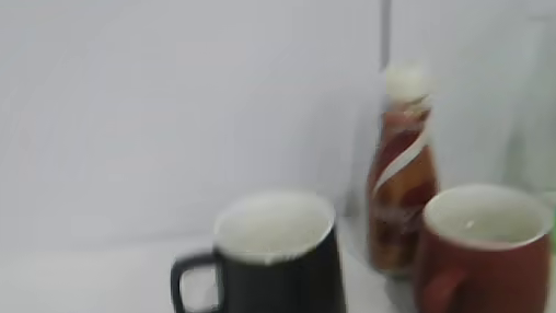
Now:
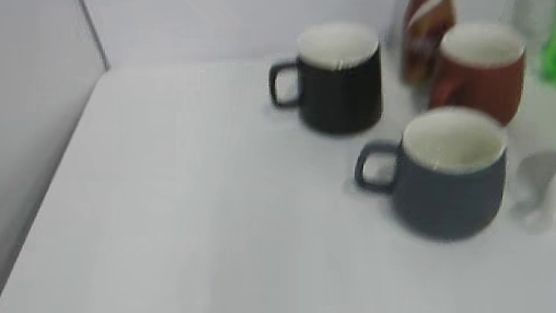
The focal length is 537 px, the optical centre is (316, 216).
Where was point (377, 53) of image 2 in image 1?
[331, 235]
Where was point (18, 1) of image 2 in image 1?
out of view
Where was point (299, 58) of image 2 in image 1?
[216, 250]
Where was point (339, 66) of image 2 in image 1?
[275, 259]
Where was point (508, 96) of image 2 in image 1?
[538, 292]
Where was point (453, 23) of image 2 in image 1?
[437, 186]
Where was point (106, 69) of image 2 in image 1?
out of view
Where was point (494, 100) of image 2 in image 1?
[519, 299]
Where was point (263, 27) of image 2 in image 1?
[179, 203]
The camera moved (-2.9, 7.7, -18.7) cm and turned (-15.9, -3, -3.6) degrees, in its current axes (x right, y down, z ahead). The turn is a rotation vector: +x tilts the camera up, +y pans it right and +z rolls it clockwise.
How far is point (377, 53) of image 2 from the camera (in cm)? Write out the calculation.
Match in image 1: (331, 235)
Lens distortion: small
Without the rotation = (331, 235) rotated by (15.9, 3, 3.6) degrees = (364, 85)
Disparity in y = 85 − 53 = 32 px
Pixels from centre = 85 − 216 = -131 px
Depth = (focal length × move down − pixels from centre × move ahead) / disparity = (537 × 7.7 − (-131) × (-18.7)) / 32 = (4134.9 − 2449.7) / 32 = 1685.2 / 32 = 52.7 cm
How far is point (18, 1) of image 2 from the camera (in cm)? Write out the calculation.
Match in image 1: out of view, so can't triangulate
Estimated depth ≈ 51.9 cm
